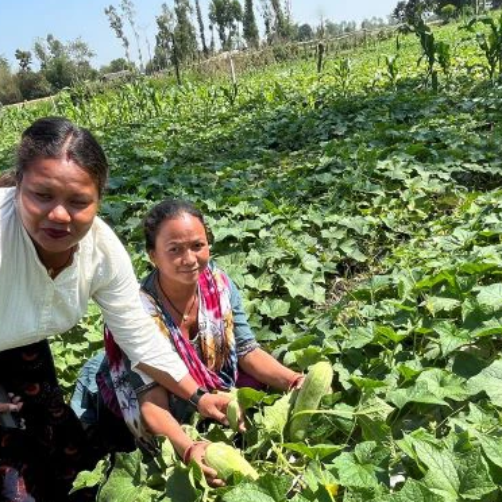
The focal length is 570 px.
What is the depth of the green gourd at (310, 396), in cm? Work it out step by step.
Endpoints: (331, 364), (289, 440)
Physical size ~ 32.6 cm
Size in pixels = sqrt((331 - 289)**2 + (440 - 364)**2) = 87 px
Distance from the camera = focal length * physical size / size in pixels = 570 * 32.6 / 87 = 213.6 cm
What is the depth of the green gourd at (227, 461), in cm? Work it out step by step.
Endpoints: (217, 442), (252, 480)
Physical size ~ 16.7 cm
Size in pixels = sqrt((252 - 217)**2 + (480 - 442)**2) = 52 px
Distance from the camera = focal length * physical size / size in pixels = 570 * 16.7 / 52 = 183.1 cm
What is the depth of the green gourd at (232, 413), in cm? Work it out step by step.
Endpoints: (231, 399), (236, 430)
Physical size ~ 12.1 cm
Size in pixels = sqrt((236 - 231)**2 + (430 - 399)**2) = 31 px
Distance from the camera = focal length * physical size / size in pixels = 570 * 12.1 / 31 = 222.5 cm
